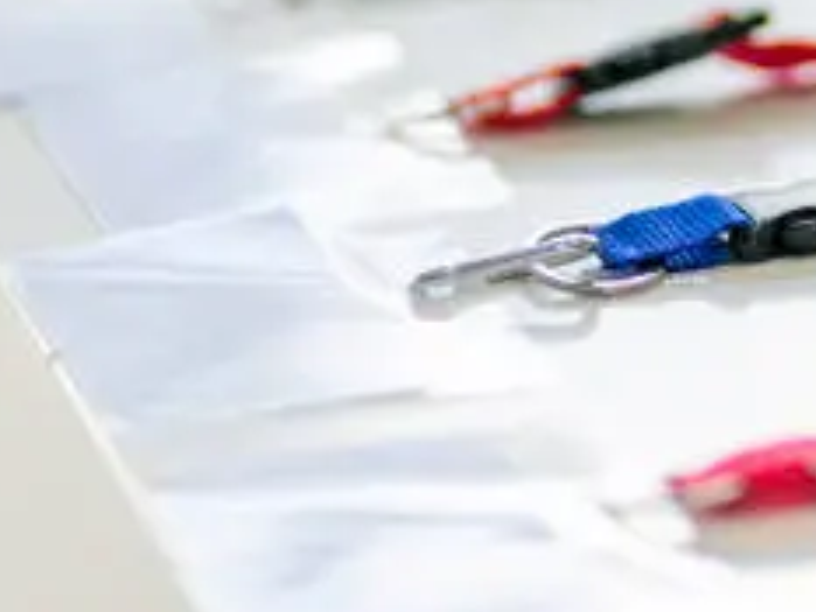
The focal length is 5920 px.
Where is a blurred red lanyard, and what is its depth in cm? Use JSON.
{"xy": [768, 57], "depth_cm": 145.5}
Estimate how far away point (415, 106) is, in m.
1.46
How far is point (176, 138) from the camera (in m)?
1.45
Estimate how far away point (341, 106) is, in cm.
146.9
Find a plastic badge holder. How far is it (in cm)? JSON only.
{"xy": [236, 330], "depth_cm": 131.4}
